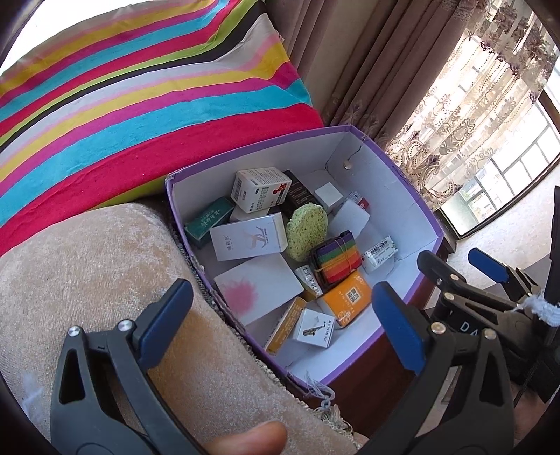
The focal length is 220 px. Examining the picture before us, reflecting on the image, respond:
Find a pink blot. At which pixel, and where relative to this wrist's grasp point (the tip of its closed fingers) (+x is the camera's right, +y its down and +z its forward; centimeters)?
[239, 297], offset (-4.9, 5.5, 10.1)

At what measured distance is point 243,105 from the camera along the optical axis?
290 millimetres

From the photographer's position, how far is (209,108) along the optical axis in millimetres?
266

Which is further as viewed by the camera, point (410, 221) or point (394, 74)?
point (394, 74)

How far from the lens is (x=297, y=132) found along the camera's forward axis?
272 millimetres

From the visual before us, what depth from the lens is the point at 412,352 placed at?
0.199ft

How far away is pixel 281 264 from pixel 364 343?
0.14 metres

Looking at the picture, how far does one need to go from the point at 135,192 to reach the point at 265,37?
0.38 metres

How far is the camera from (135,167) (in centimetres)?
18.8

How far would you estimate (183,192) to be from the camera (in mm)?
221

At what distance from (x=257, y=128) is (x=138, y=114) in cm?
17.7

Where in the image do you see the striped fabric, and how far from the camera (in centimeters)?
(140,105), 23.8 centimeters

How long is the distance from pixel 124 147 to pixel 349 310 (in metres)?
0.36

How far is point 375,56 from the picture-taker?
634 millimetres

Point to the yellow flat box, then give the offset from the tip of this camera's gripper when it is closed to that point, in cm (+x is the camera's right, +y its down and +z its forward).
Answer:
(285, 326), offset (0.3, 9.2, 10.1)

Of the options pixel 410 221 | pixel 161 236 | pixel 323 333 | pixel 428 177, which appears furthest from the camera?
pixel 428 177

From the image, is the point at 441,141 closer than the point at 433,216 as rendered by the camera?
No

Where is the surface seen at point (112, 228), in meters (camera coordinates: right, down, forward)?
(-0.125, 0.007, 0.121)

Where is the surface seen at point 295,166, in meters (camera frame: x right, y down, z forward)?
(0.020, -0.086, 0.344)

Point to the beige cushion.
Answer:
[88, 273]

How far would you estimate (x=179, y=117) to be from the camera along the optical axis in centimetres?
24.3
